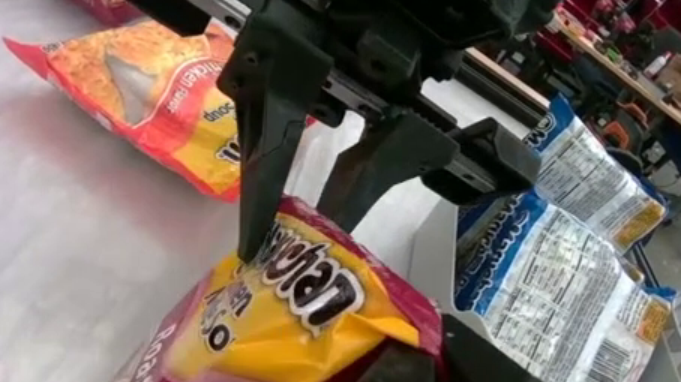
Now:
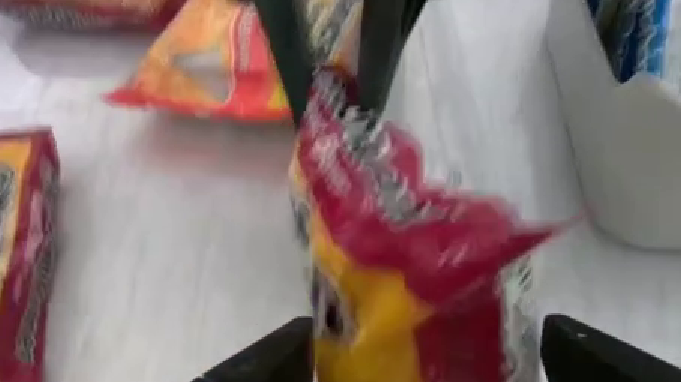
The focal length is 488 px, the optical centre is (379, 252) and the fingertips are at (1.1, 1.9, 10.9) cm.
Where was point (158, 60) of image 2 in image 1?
[92, 50]
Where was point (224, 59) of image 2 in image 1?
[155, 90]
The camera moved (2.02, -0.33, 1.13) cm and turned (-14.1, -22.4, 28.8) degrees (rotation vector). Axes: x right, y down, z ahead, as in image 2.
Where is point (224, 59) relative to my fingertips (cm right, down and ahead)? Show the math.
Same point in image 1: (155, 90)
Lens distortion: small
Corrected for the turn = (155, 90) rotated by (14.1, 22.4, -28.8) degrees = (268, 60)
Disparity in x = 268 − 224 = 44 px
Pixels from centre = 268 − 379 = -111 px
Depth = (focal length × move right − pixels from centre × move ahead) / disparity = (488 × 2.02 − (-111) × 1.13) / 44 = (985.76 − (-125.43)) / 44 = 1111.19 / 44 = 25.3 cm
Right of the camera ≈ -8.1 cm
Down from the camera ≈ -10.1 cm
Offset = (right, down, depth) − fingertips = (-8.1, -10.1, 25.3) − (1.1, 1.9, 10.9) = (-9.2, -12.0, 14.4) cm
Would the fingertips close on that exact spot? no
